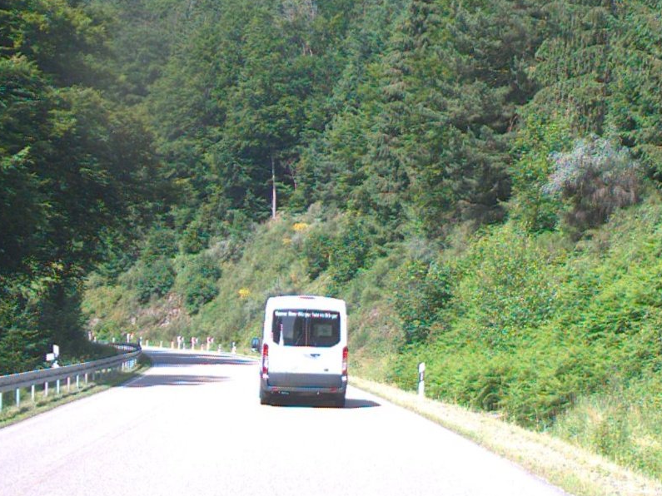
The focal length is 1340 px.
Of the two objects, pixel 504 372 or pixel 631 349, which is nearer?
pixel 631 349

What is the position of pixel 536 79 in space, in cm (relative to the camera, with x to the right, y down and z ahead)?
(996, -776, 6553)

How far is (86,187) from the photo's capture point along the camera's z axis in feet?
250

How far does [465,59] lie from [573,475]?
60.5m

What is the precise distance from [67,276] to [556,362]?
48.9m

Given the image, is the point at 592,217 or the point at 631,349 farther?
the point at 592,217

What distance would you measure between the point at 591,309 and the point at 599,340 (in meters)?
2.26

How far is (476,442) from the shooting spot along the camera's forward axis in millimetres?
20960

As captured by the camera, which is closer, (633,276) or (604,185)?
(633,276)

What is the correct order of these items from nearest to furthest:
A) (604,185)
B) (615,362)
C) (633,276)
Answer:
(615,362) → (633,276) → (604,185)

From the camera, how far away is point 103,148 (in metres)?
73.4

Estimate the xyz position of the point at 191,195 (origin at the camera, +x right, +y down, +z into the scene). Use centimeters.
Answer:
(-785, -278, 7613)

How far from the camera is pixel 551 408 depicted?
26.6 m

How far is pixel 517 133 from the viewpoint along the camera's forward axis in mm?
72830

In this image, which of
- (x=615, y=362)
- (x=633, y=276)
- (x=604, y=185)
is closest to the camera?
(x=615, y=362)

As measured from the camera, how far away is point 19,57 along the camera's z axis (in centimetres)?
6953

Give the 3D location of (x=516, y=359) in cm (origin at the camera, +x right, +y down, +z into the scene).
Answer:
(475, 273, 3423)

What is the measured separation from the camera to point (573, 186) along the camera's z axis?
46.4 meters

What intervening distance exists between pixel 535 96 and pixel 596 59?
3.31m

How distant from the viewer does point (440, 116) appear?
242 feet

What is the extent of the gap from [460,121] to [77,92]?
20930 mm

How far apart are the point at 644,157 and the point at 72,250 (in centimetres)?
3889

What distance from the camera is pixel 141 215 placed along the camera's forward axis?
77.3m
